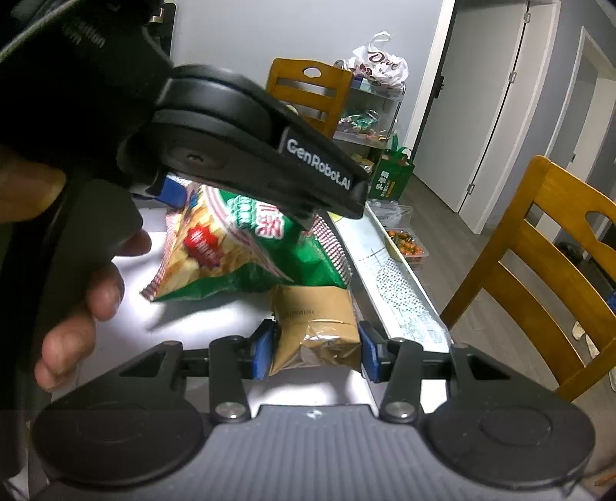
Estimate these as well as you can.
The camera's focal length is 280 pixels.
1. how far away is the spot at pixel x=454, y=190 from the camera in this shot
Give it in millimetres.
Approx. 2322 mm
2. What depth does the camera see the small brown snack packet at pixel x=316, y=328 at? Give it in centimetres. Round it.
Approx. 12 cm
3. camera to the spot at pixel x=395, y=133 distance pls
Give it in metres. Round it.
Approx. 1.36 m
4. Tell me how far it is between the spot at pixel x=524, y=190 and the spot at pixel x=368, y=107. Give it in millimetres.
Approx. 1022 mm
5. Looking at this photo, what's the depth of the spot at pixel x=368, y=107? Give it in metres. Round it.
Approx. 1.27 m
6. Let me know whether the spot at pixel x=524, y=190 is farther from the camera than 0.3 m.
Yes
